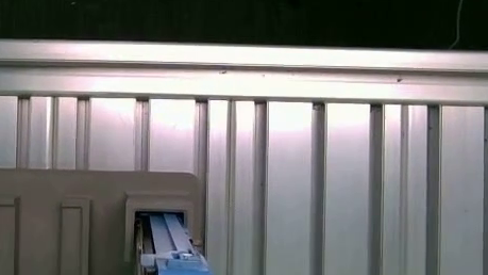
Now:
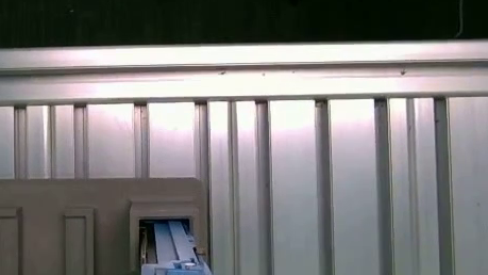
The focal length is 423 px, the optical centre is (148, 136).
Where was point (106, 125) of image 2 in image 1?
[108, 119]
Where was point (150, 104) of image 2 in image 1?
[152, 100]
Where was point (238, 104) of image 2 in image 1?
[238, 104]
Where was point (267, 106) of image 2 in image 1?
[266, 106]
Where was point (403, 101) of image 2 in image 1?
[398, 108]
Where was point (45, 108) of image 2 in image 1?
[48, 99]
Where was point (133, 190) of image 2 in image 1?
[129, 183]
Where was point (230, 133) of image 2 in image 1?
[228, 132]
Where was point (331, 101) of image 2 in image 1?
[328, 105]
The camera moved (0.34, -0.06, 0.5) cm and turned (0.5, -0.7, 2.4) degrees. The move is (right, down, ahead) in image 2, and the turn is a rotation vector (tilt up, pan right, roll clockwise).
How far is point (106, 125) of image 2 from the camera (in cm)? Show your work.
Same point in image 1: (108, 119)
Lens distortion: small
Corrected for the turn = (108, 119) rotated by (-0.5, 0.7, -2.4) degrees = (113, 124)
Parallax in x = 113 − 106 = 7 px, too small to triangulate
Depth ≈ 27.5 cm
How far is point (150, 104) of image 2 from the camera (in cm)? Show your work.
Same point in image 1: (152, 100)
Lens distortion: small
Corrected for the turn = (152, 100) rotated by (-0.5, 0.7, -2.4) degrees = (156, 103)
Parallax in x = 156 − 150 = 6 px, too small to triangulate
Depth ≈ 27.6 cm
